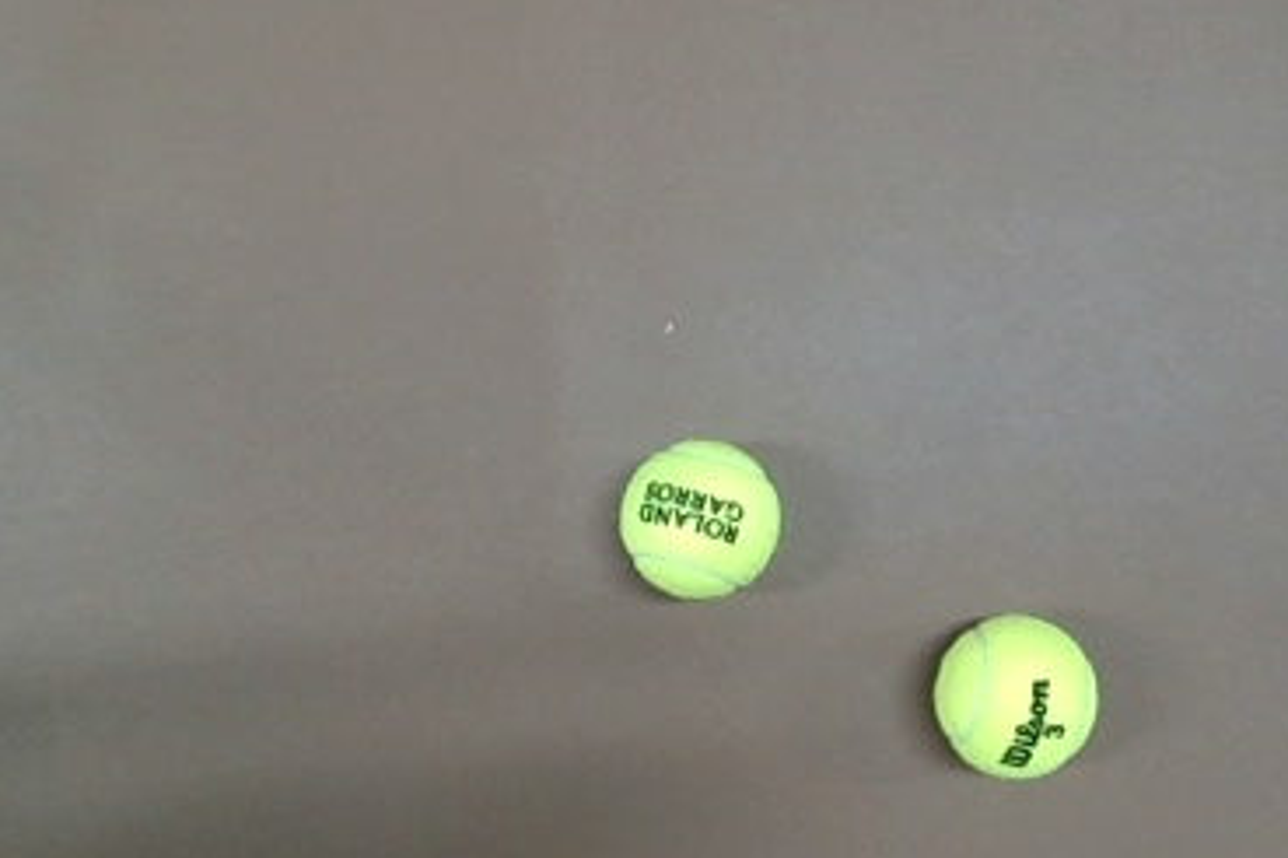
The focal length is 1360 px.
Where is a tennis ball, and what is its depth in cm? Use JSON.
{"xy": [698, 520], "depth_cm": 55.9}
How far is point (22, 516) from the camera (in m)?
0.63
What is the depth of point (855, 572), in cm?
62.1
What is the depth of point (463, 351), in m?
0.63
